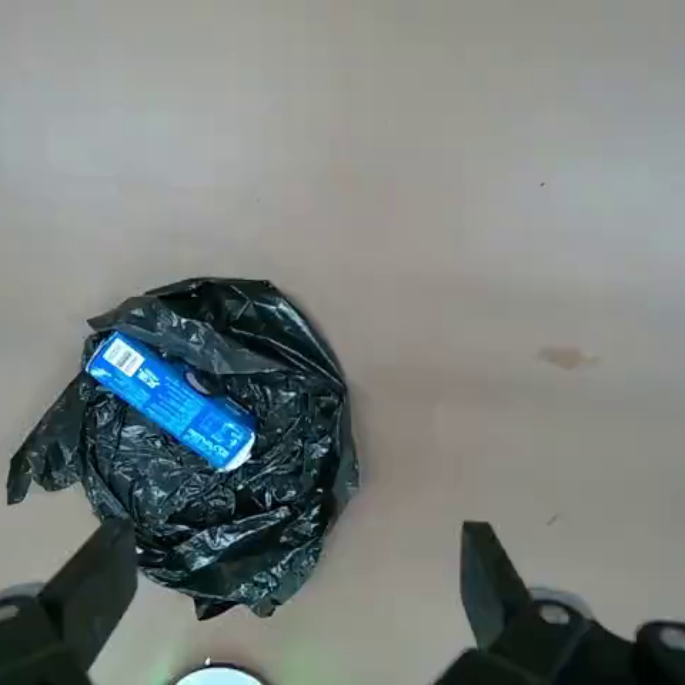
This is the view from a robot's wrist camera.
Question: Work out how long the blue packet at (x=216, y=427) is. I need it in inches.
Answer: 7.3 inches

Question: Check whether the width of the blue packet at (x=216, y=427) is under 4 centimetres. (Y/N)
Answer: N

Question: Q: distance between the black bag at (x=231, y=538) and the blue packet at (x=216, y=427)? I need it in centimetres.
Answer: 14.9 centimetres

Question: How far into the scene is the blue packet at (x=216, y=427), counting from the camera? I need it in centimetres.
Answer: 57.5 centimetres

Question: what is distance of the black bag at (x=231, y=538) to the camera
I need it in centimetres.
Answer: 63.5 centimetres

